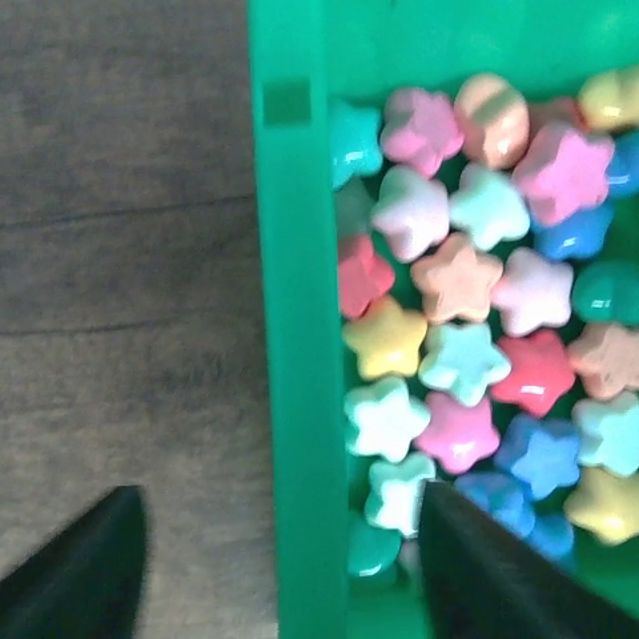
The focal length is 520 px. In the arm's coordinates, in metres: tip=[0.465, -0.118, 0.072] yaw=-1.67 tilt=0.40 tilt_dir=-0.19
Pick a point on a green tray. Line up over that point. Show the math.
Green tray: at (317, 49)
Spot straight below the gripper: (282, 514)
Offset right in the picture: about 0.006 m
Offset up in the picture: about 0.073 m
Picture right, in the arm's axes = (cos(yaw), sin(yaw)) = (cos(-1.67), sin(-1.67)) = (-0.099, -0.995)
Picture up, in the arm's axes = (-sin(yaw), cos(yaw)) = (0.995, -0.099)
Move = offset right * picture right + offset up * picture up = 0.006 * (-0.099, -0.995) + 0.073 * (0.995, -0.099) = (0.072, -0.013) m
Goal = tip + move = (0.465, -0.118) + (0.072, -0.013) = (0.537, -0.131) m
Distance to move = sqrt(0.072^2 + (-0.013)^2) = 0.073 m
Already lined up (within 0.02 m)? 0.073 >= 0.02, so no
